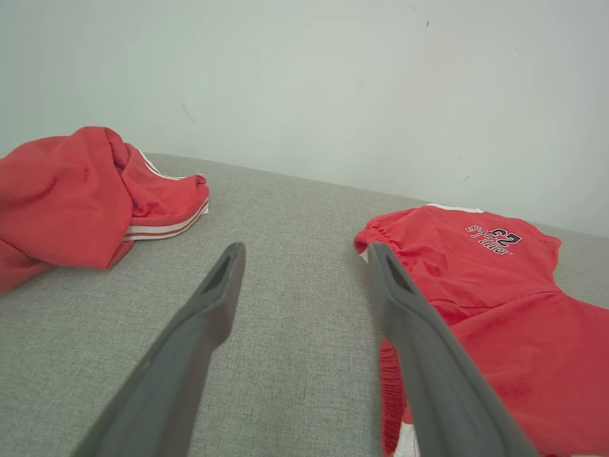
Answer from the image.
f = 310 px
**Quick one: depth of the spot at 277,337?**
22.0 cm from the camera.

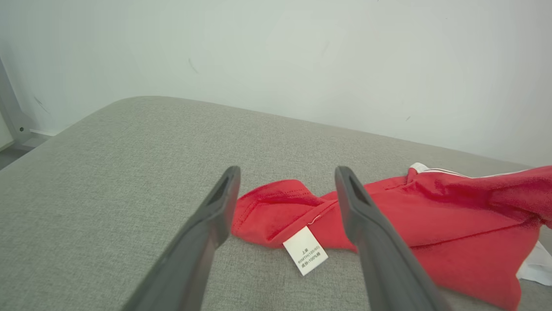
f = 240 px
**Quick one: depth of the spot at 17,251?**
17.8 cm from the camera.

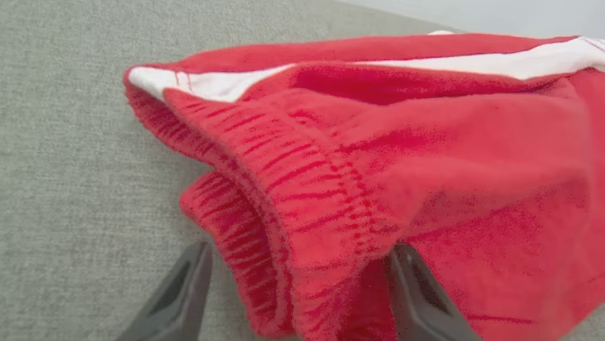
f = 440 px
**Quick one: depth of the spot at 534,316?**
13.3 cm from the camera.

